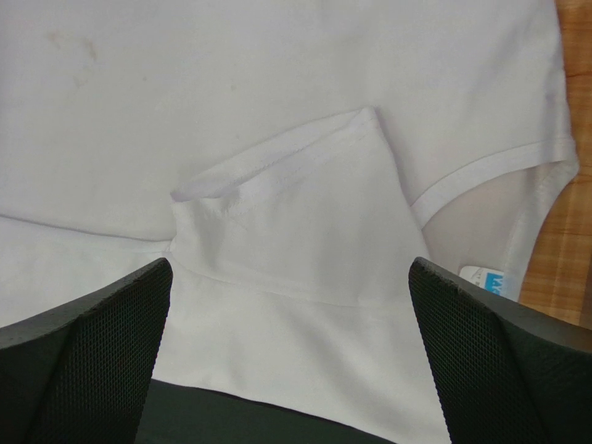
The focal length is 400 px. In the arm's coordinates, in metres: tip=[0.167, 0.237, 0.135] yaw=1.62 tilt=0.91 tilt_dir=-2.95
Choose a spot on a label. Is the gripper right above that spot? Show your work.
Label: at (485, 275)
Going straight down, the gripper lands at: (328, 247)
Error right in the image ≈ 0.101 m
Error up in the image ≈ -0.018 m
Image right, in the arm's axes = (cos(yaw), sin(yaw)) = (cos(1.62), sin(1.62)) = (-0.049, 0.999)
Image up, in the arm's axes = (-sin(yaw), cos(yaw)) = (-0.999, -0.049)
Move = error right × image right + error up × image up = 0.101 × (-0.049, 0.999) + (-0.018) × (-0.999, -0.049) = (0.013, 0.102) m
New position = tip + move = (0.167, 0.237) + (0.013, 0.102) = (0.180, 0.339) m
Distance to move = √(0.013² + 0.102²) = 0.103 m
Lined up (within 0.02 m)? 0.103 ≥ 0.02, so no
